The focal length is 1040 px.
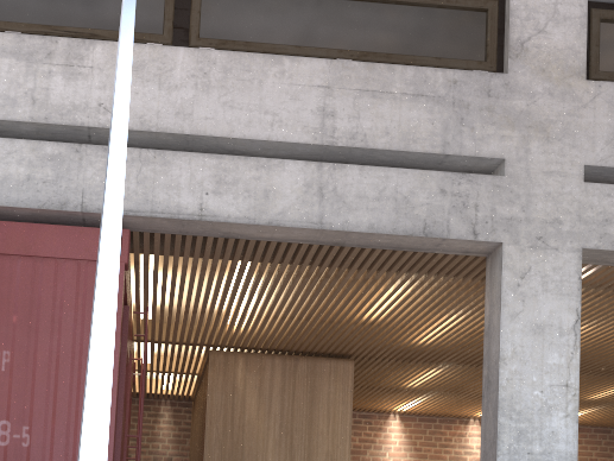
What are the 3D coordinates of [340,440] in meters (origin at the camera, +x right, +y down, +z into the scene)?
(0.35, 2.08, 10.40)

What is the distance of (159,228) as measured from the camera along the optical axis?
6949 mm

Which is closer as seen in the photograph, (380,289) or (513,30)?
(513,30)

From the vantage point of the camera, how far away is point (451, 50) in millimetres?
7481

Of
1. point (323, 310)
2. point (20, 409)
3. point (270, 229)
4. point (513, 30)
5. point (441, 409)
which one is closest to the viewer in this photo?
point (20, 409)

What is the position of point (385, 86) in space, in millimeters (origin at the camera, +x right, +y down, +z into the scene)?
(497, -907, 7219)

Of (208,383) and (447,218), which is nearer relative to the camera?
(447,218)

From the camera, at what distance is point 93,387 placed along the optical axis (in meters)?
2.59

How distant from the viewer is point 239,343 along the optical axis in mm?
10404

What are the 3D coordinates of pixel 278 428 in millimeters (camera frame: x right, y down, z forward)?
(-270, 1951, 10337)

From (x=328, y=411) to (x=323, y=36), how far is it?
4340 millimetres

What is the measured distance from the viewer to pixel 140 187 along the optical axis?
6771 mm

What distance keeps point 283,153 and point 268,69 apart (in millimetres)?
534

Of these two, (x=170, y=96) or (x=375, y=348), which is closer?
(x=170, y=96)

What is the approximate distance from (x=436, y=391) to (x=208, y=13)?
670 centimetres

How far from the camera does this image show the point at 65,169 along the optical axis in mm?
6732

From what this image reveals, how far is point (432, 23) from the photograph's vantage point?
24.7 ft

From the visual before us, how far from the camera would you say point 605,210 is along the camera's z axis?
719 cm

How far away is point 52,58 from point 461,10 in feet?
8.99

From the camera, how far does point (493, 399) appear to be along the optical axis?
680 cm

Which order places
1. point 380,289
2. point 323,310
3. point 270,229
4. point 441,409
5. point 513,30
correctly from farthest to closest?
point 441,409, point 323,310, point 380,289, point 513,30, point 270,229

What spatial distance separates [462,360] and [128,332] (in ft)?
13.7

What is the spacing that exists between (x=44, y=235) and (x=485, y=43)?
3211 millimetres
